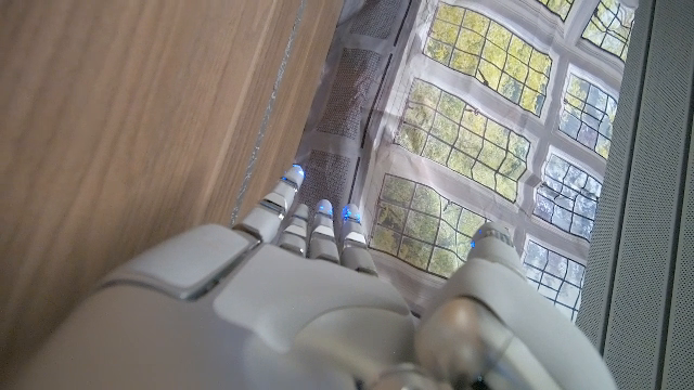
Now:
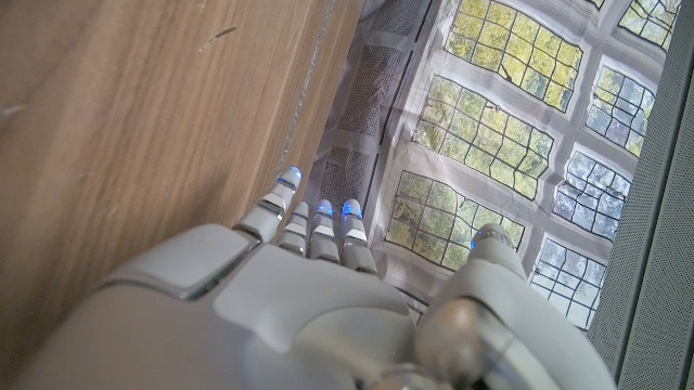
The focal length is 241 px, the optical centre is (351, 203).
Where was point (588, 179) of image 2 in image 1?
[564, 181]
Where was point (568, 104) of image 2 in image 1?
[542, 109]
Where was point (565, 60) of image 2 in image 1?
[536, 66]
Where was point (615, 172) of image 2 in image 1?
[587, 174]
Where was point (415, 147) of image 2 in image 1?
[397, 150]
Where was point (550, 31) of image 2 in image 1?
[521, 40]
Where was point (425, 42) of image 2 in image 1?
[404, 46]
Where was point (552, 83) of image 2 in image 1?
[526, 89]
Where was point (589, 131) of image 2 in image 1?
[562, 134]
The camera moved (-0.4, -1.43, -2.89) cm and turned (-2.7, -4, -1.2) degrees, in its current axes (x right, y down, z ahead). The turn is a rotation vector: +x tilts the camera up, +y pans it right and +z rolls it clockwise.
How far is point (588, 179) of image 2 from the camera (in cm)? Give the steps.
Match in image 1: (564, 181)
Lens distortion: small
With the camera's turn undone = (564, 181) rotated by (2.7, 4, 1.2) degrees = (598, 173)
Parallax in x = 598 − 588 = 10 px
Pixels from centre = 598 − 351 = 247 px
Depth = (focal length × move right − pixels from centre × move ahead) / parallax = (241 × (-0.4) − 247 × (-2.89)) / 10 = (-96.4 − (-713.83)) / 10 = 617.43 / 10 = 61.7 cm
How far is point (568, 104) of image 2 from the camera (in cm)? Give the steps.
Match in image 1: (542, 109)
Lens distortion: small, but non-square pixels can throw off triangulation
Depth ≈ 61.5 cm
